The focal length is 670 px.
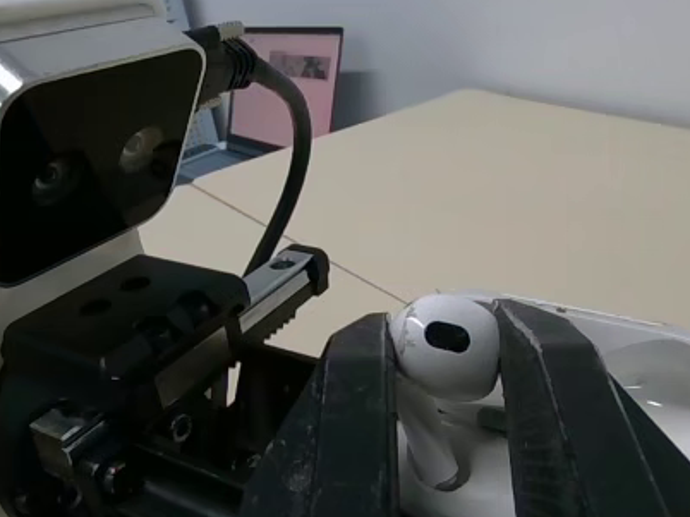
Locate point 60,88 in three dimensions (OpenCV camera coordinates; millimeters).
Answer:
(-40, -24, 98)

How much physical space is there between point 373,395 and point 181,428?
7.0 cm

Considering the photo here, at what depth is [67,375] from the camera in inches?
4.72

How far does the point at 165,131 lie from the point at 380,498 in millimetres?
86

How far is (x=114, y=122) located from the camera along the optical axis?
112mm

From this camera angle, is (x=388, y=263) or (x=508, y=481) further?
(x=388, y=263)

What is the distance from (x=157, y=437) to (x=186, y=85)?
0.209 feet

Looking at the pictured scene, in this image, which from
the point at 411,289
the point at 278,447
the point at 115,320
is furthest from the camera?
the point at 411,289

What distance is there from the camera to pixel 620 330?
9.2cm

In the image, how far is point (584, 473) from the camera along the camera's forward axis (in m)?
0.061

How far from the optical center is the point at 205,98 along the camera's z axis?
146mm

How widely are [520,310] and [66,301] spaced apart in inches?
3.55

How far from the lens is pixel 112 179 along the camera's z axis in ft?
0.395

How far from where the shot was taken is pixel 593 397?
0.069 m

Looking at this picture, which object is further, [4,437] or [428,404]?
[4,437]

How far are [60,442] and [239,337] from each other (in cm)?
4.0

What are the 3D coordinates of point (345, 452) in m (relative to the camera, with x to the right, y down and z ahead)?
(0.000, 0.019, 0.066)

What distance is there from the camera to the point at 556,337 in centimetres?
7.9

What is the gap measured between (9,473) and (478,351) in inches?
3.71

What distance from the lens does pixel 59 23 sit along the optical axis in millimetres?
104

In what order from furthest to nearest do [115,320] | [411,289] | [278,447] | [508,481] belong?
[411,289], [115,320], [508,481], [278,447]

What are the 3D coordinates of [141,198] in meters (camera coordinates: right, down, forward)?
(-0.039, -0.011, 0.131)
